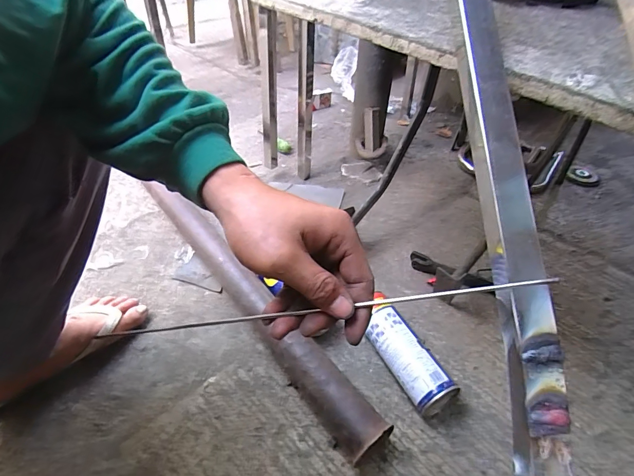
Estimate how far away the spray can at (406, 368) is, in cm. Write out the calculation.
Edge pixels: (372, 307), (448, 401)
Physical span: about 18.3 cm
Apparent span = sqrt((448 - 372)^2 + (401 - 307)^2) = 121 px
Focal length: about 370 px
Depth = focal length * physical span / apparent span = 370 * 18.3 / 121 = 56.0 cm
